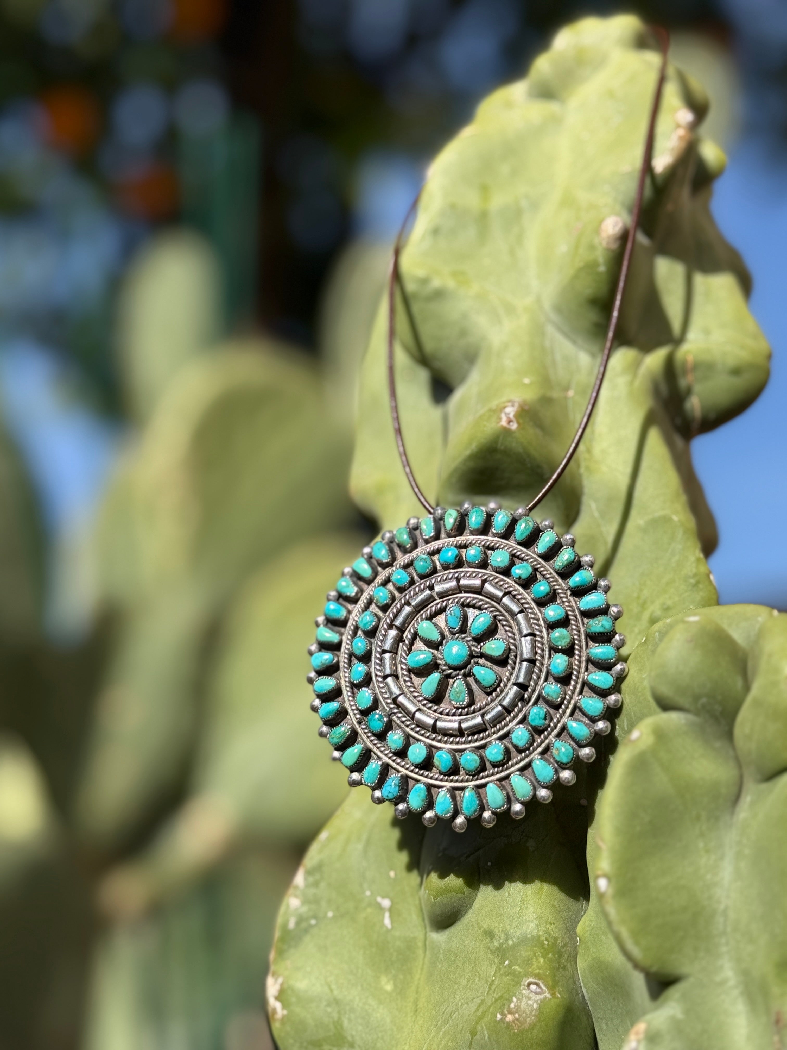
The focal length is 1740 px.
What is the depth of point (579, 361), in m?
0.38
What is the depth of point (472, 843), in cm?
34.5
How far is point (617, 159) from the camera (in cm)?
37.8
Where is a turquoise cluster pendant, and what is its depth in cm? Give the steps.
Pixel: (465, 664)
Endpoints: (374, 799), (556, 535)
Apparent size = sqrt((556 - 374)**2 + (799 - 535)**2) = 321 px
Real size ~ 6.3 cm
Depth = focal length * real size / apparent size = 1740 * 6.3 / 321 = 34.1 cm
